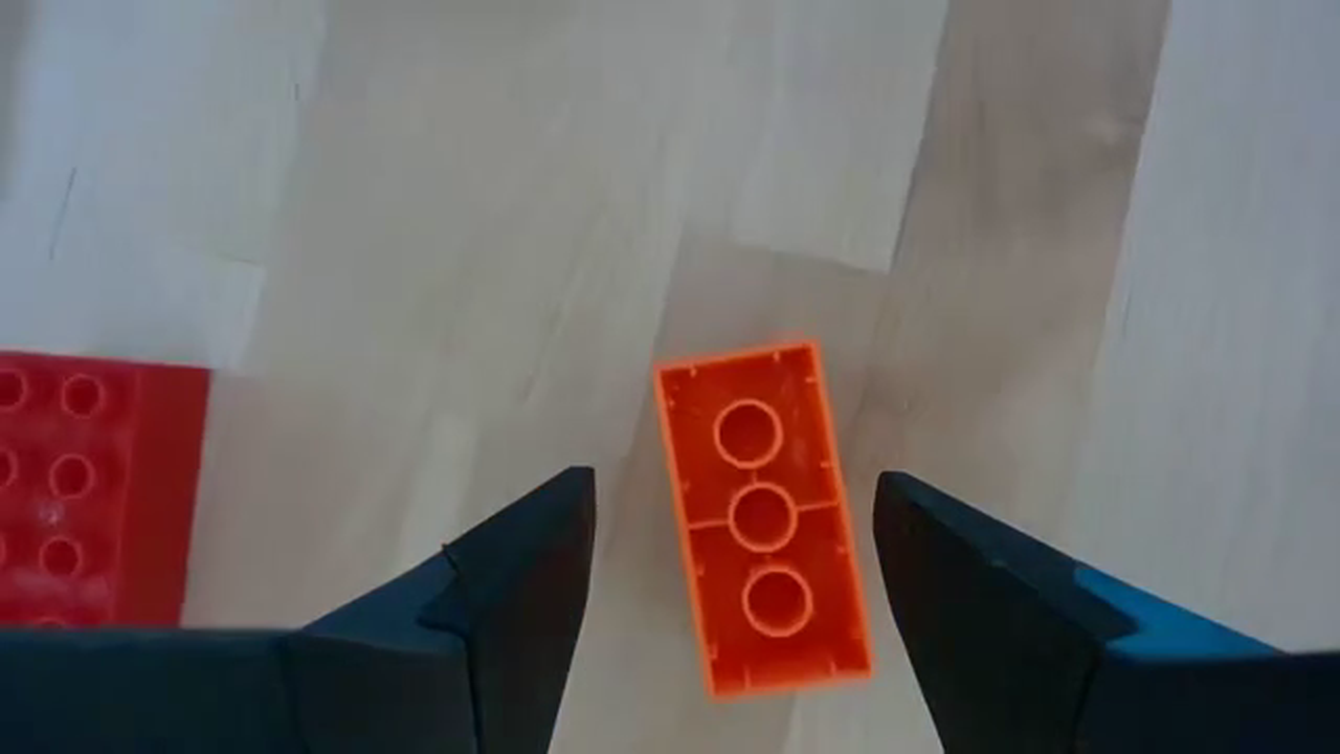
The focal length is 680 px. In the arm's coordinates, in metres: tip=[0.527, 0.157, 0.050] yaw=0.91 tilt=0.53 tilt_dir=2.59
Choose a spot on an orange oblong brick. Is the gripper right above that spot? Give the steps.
Orange oblong brick: pixel (758, 520)
Spot straight below the gripper: (737, 503)
Gap right in the image ≈ 0.004 m
Gap up in the image ≈ -0.003 m
Image right, in the arm's axes = (cos(yaw), sin(yaw)) = (cos(0.91), sin(0.91)) = (0.614, 0.790)
Image up, in the arm's axes = (-sin(yaw), cos(yaw)) = (-0.790, 0.614)
Move = gap right × image right + gap up × image up = 0.004 × (0.614, 0.790) + (-0.003) × (-0.790, 0.614) = (0.005, 0.001) m
Goal = tip + move = (0.527, 0.157) + (0.005, 0.001) = (0.532, 0.158) m
Length of the move = √(0.005² + 0.001²) = 0.005 m
Lined up (within 0.02 m)? 0.005 < 0.02, so yes
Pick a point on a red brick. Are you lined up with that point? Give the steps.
Red brick: pixel (84, 493)
Spot straight below the gripper: (737, 503)
Gap right in the image ≈ -0.132 m
Gap up in the image ≈ 0.002 m
Image right, in the arm's axes = (cos(yaw), sin(yaw)) = (cos(0.91), sin(0.91)) = (0.614, 0.790)
Image up, in the arm's axes = (-sin(yaw), cos(yaw)) = (-0.790, 0.614)
Move = gap right × image right + gap up × image up = -0.132 × (0.614, 0.790) + 0.002 × (-0.790, 0.614) = (-0.083, -0.103) m
Goal = tip + move = (0.527, 0.157) + (-0.083, -0.103) = (0.444, 0.054) m
Length of the move = √((-0.083)² + (-0.103)²) = 0.132 m
Lined up (within 0.02 m)? 0.132 ≥ 0.02, so no
